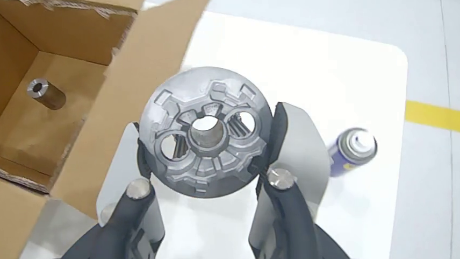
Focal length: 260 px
Q1. The metal disc: how wide?
A1. 5.3 cm.

Q2. What is the distance between the camera and the metal disc?
A2. 10.6 cm.

